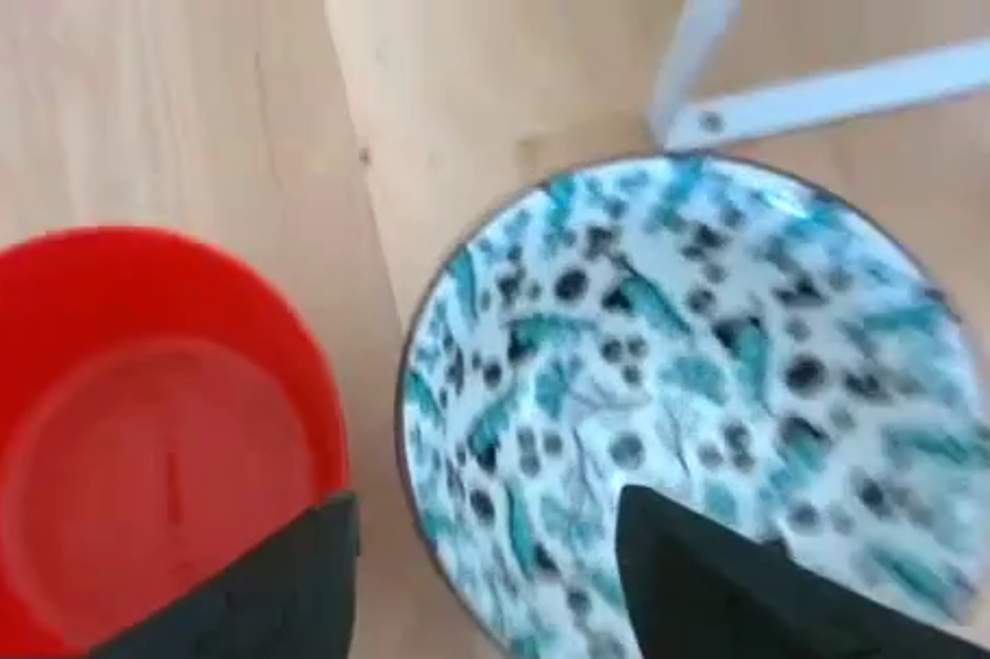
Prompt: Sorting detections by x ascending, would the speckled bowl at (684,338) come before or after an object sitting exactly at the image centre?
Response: after

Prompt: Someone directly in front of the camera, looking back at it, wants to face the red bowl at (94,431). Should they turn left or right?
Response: right

